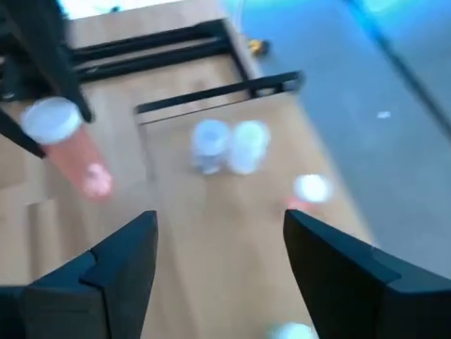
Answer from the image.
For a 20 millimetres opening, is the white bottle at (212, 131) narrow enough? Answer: no
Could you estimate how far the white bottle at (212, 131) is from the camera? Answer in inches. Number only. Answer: 11.5
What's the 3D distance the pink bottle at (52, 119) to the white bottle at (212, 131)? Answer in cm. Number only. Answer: 16.6
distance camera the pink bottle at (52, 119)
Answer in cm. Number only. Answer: 14.9
